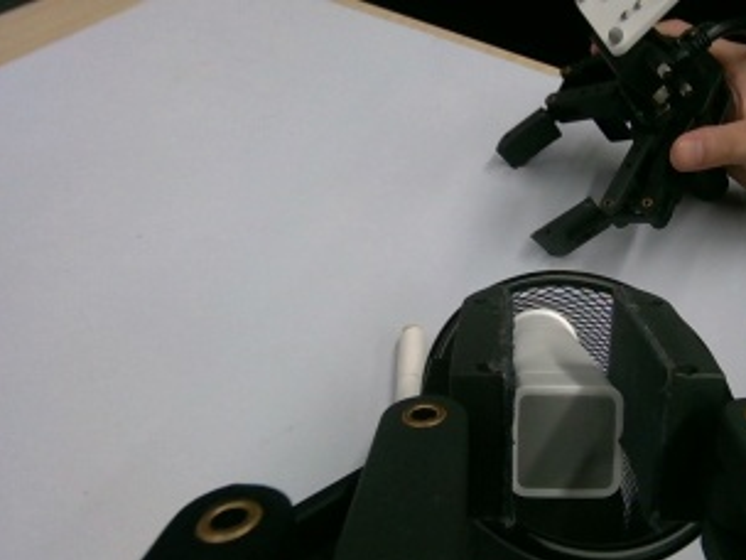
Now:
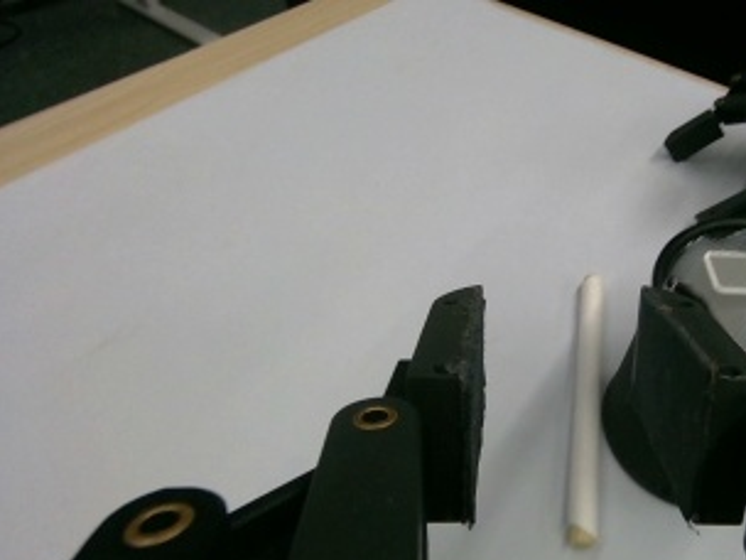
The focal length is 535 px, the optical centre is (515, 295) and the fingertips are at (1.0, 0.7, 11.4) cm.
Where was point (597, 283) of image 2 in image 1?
[416, 337]
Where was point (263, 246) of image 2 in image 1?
out of view
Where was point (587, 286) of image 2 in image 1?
[405, 341]
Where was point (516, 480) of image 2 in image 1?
out of view
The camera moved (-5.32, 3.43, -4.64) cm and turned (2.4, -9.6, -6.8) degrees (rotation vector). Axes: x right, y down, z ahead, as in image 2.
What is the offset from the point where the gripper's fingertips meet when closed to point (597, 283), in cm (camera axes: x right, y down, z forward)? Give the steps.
In image 1: (416, 337)
Lens distortion: small
Corrected for the turn = (416, 337) rotated by (-2.4, 9.6, 6.8) degrees = (501, 352)
Parallax in x = 501 - 597 = -96 px
Pixels from centre = 501 - 515 = -14 px
Depth = (focal length · move right - pixels from centre · move ahead) / parallax = (535 · (-5.32) - (-14) · (-4.64)) / (-96) = (-2846.2 - 64.96) / (-96) = -2911.16 / (-96) = 30.3 cm
Right of the camera = (x - centre x) · depth / focal length = (597 - 515) · 30.3 / 535 = 4.6 cm
Down from the camera = (y - centre y) · depth / focal length = (283 - 295) · 30.3 / 535 = -0.7 cm
From the fingertips = (right, down, depth) - fingertips = (4.6, -0.7, 30.3) - (1.0, 0.7, 11.4) = (3.6, -1.4, 18.9) cm
Would closing now pinch that exact spot? no
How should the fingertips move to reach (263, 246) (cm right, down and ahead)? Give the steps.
In image 1: out of view, so can't triangulate
Depth ≈ 31.4 cm
Right of the camera = (x - centre x) · depth / focal length = (263 - 515) · 31.4 / 535 = -14.8 cm
Down from the camera = (y - centre y) · depth / focal length = (246 - 295) · 31.4 / 535 = -2.9 cm
From the fingertips = (right, down, depth) - fingertips = (-14.8, -2.9, 31.4) - (1.0, 0.7, 11.4) = (-15.8, -3.6, 20.0) cm
Would closing now pinch that exact spot? no
